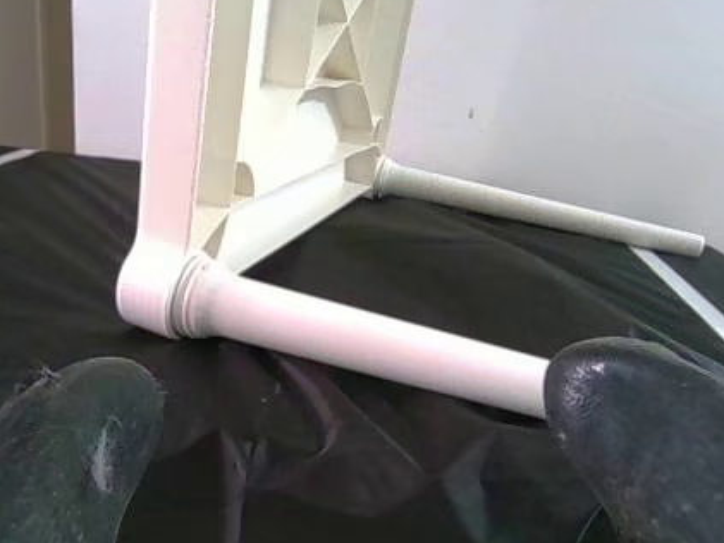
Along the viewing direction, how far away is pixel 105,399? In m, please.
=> 0.080 m
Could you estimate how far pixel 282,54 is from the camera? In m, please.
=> 0.480 m
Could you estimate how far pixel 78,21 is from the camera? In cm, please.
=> 86.8 cm
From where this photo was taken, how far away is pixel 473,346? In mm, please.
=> 350 mm
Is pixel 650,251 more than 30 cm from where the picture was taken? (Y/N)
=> Y
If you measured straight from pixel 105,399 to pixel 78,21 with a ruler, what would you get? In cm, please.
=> 91.7 cm
